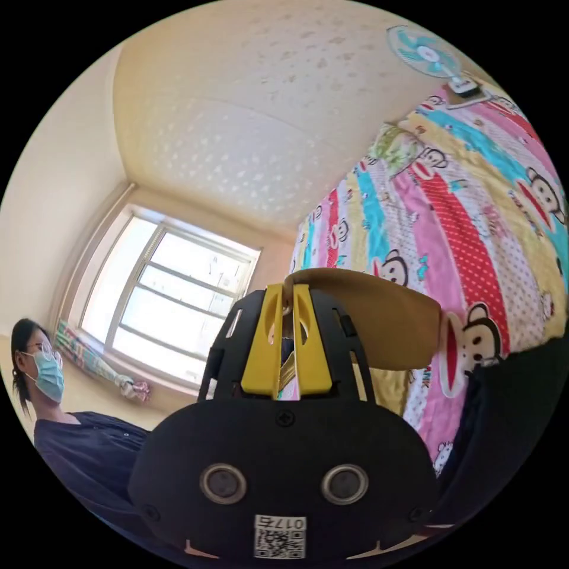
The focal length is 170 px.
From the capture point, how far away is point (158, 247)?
5.805 feet

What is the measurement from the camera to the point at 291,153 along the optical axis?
96.0 centimetres

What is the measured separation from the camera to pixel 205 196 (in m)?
1.569

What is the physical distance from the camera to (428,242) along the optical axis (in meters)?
0.382

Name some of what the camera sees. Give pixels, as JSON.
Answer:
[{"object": "person", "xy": [77, 438]}, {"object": "yellow long sleeve", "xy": [379, 320]}]

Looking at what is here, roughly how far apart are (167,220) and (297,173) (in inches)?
67.43

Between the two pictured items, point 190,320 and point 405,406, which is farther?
point 190,320

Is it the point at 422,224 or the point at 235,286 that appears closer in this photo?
the point at 422,224

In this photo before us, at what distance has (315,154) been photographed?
924 mm

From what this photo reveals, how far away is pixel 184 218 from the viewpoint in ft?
5.559

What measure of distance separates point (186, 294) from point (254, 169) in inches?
58.79

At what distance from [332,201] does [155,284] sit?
2049mm

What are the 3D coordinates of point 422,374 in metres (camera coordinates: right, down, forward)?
(0.332, 0.198, 0.292)

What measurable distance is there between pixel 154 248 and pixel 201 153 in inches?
52.84

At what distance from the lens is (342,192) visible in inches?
37.86

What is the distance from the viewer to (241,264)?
6.798ft

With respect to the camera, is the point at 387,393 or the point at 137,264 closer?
the point at 387,393

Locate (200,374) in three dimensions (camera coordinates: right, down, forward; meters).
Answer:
(-0.930, 0.896, 1.559)
